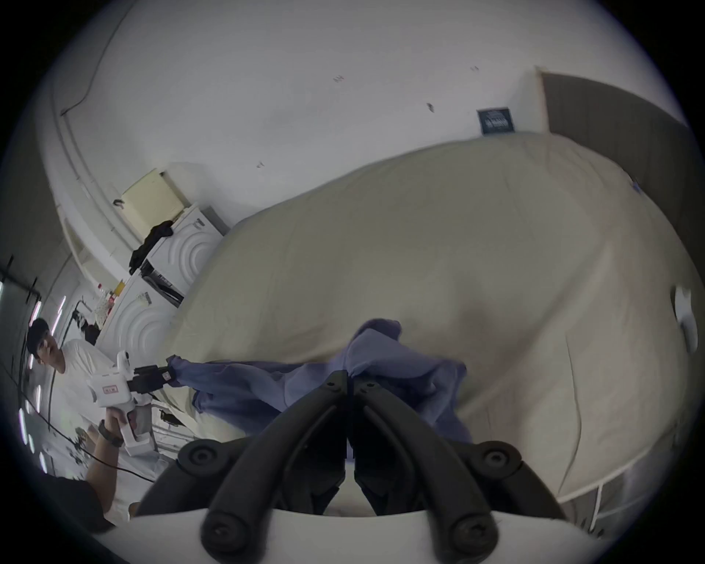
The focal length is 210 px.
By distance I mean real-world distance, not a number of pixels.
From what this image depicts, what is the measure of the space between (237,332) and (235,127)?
1.140 metres

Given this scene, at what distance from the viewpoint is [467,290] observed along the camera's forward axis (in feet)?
0.964

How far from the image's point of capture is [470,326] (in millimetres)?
259

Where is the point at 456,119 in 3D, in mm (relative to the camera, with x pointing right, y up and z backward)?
(489, 767, -700)

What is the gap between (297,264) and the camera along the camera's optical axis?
561mm

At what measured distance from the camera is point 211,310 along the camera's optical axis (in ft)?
2.130

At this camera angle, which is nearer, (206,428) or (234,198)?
(206,428)

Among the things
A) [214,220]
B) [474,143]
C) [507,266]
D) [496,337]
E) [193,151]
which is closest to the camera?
[496,337]

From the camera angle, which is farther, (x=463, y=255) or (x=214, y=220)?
(x=214, y=220)

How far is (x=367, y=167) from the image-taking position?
35.13 inches

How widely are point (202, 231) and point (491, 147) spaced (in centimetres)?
173.2

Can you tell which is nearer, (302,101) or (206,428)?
(206,428)

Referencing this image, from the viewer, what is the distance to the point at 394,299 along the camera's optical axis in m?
0.347

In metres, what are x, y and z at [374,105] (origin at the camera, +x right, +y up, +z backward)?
(0.102, 0.820, -0.734)

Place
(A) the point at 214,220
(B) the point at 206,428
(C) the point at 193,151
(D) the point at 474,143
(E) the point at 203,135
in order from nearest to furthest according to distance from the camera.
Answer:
1. (B) the point at 206,428
2. (D) the point at 474,143
3. (E) the point at 203,135
4. (C) the point at 193,151
5. (A) the point at 214,220

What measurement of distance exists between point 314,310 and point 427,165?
62.7 centimetres

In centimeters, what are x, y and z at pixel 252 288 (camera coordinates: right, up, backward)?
(-30.9, -1.7, -59.7)

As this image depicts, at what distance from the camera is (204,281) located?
0.905m

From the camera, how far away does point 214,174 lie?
1.103 m

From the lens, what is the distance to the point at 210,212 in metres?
1.366

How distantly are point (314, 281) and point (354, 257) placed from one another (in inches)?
4.18

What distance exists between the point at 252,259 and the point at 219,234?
0.923 meters

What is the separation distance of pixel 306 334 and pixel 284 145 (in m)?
1.056
